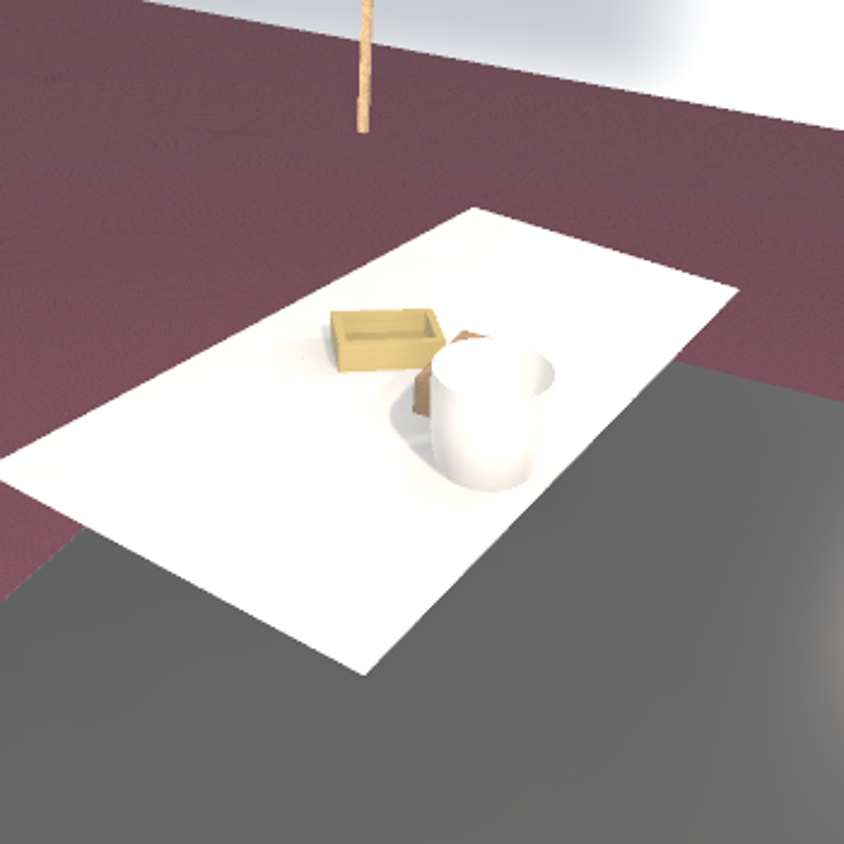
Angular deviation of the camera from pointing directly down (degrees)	57
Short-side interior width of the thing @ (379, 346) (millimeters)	49
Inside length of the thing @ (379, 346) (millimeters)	80
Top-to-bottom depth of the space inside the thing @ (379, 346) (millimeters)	20
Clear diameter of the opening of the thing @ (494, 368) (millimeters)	92
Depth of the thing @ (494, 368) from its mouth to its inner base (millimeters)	80
